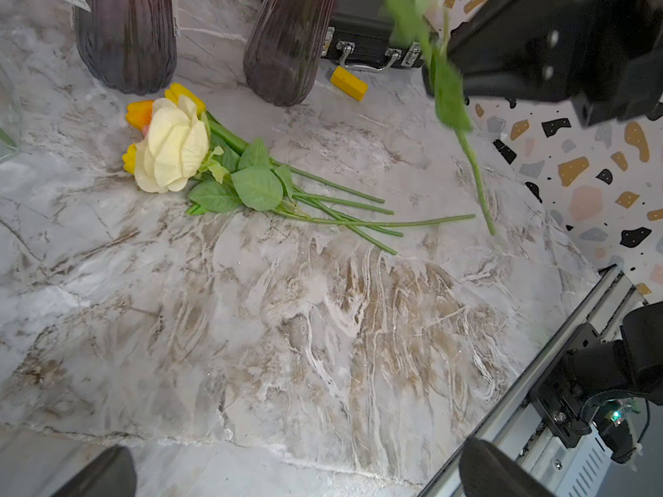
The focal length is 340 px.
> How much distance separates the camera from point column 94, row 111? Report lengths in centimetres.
34.3 centimetres
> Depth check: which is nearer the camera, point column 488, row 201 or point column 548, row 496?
Point column 548, row 496
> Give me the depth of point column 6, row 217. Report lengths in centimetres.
26.0 centimetres
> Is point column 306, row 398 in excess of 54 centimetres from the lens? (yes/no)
No
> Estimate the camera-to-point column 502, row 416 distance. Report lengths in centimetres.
40.5 centimetres
